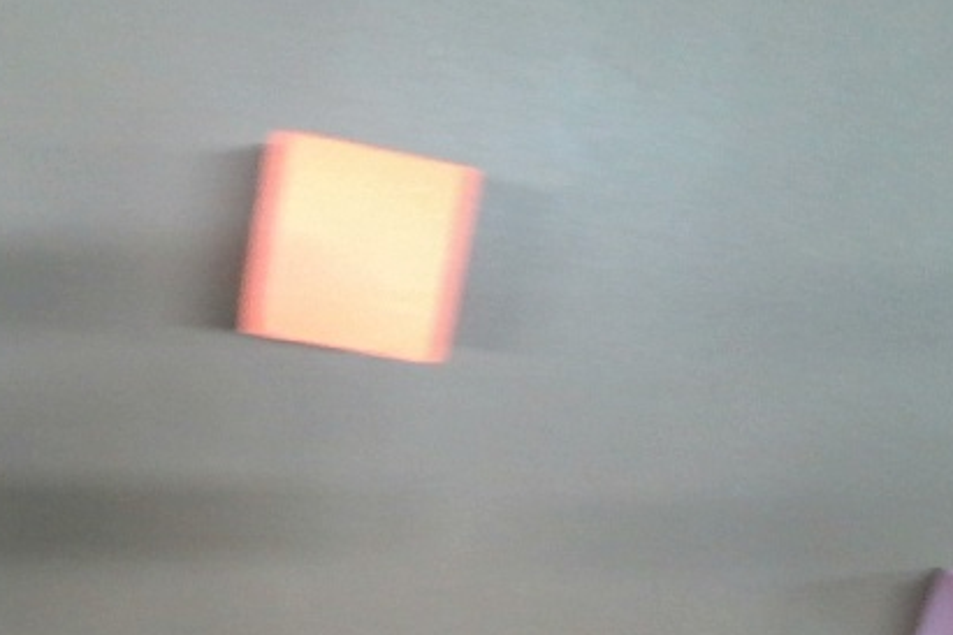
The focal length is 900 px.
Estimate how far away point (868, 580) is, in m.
0.385
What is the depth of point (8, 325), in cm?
32.8
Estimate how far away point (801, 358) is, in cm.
35.7
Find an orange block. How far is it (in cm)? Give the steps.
Position in the image: (358, 246)
Edges: (341, 347), (376, 149)
Size in the image = √((376 − 341)² + (347 − 149)²) = 201 px
True size ≈ 6.1 cm
Distance = focal length × true size ÷ size in the image = 900 × 6.1 ÷ 201 = 27.3 cm
